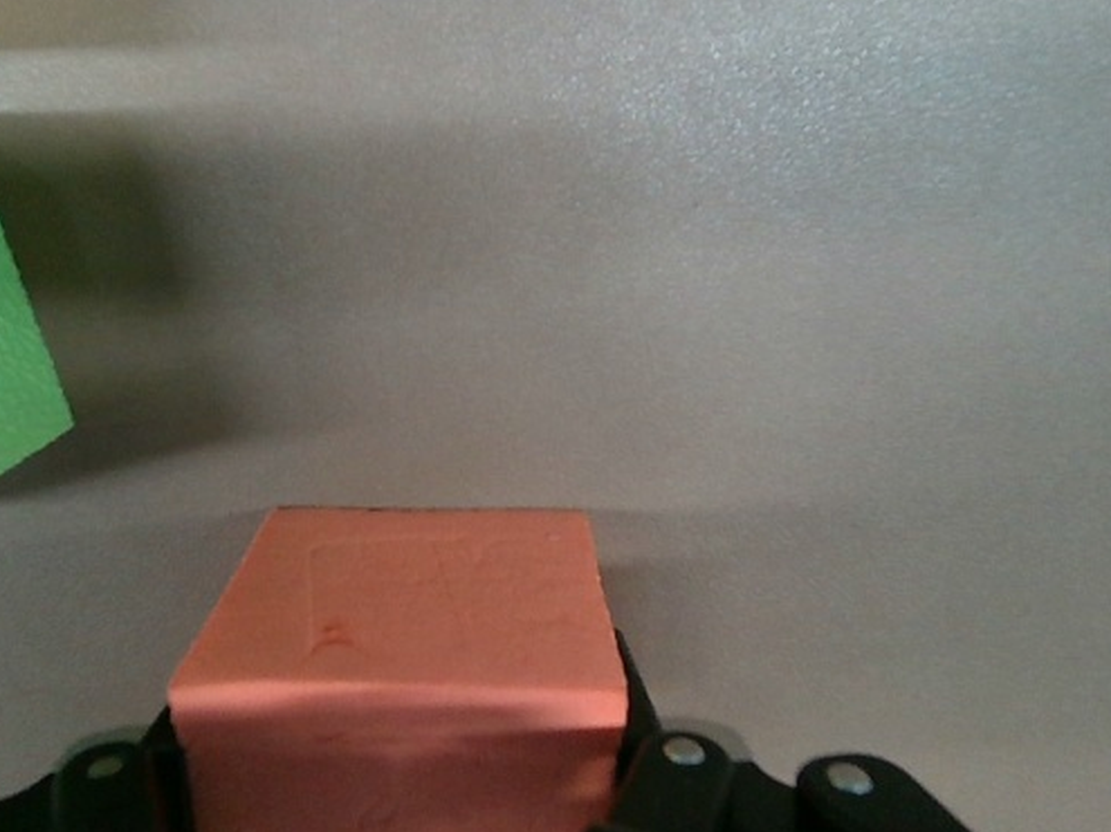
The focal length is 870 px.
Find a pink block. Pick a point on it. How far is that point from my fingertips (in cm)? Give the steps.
Where the fingertips would meet: pixel (419, 662), depth ~ 16.4 cm
Pink block: pixel (398, 691), depth ~ 11.5 cm
Ahead = object depth - fingertip depth = 11.5 - 16.4 = -4.9 cm
Right of the fingertips ~ 0.1 cm
Down from the fingertips ~ -1.4 cm
Distance = sqrt(ahead**2 + right**2 + down**2) = sqrt((-4.9)**2 + 0.1**2 + (-1.4)**2) = 5.1 cm
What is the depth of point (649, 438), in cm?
16.6
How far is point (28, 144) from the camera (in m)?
0.15
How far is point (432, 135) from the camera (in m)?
0.15
